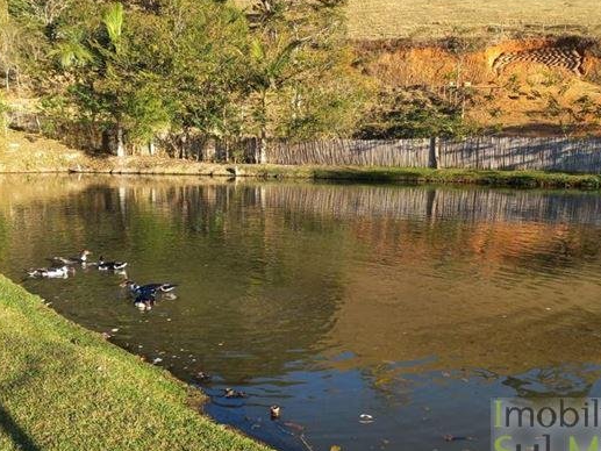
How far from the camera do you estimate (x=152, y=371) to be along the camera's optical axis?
10738mm

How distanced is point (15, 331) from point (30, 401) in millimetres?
3150

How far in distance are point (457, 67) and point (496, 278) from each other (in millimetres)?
47495

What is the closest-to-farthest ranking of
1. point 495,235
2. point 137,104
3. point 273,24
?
point 495,235 → point 137,104 → point 273,24

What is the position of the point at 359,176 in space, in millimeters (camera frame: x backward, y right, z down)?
(-43810, 3876, -3272)

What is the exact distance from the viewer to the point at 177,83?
49583mm

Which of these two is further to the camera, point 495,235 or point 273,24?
point 273,24

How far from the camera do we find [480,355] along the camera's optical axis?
1270 cm

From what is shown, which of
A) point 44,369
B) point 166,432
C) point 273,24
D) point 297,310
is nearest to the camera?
point 166,432

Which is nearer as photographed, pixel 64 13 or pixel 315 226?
pixel 315 226

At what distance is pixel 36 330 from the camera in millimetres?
11495

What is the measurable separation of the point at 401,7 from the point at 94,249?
65.7 meters

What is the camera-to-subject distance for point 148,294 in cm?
1488

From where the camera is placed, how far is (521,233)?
2560 cm

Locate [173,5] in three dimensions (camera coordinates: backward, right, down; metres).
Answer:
(-51.34, -10.11, -17.55)

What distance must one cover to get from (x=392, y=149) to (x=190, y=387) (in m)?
38.5

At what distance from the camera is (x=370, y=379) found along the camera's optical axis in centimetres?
1135

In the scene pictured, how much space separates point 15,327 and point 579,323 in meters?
11.8

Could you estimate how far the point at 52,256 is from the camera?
769 inches

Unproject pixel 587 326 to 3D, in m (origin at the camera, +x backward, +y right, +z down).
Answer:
(-14.74, 6.18, 2.18)

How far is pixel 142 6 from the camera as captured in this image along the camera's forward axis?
67.4 m

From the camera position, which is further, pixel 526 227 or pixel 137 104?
pixel 137 104

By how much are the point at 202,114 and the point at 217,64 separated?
157 inches
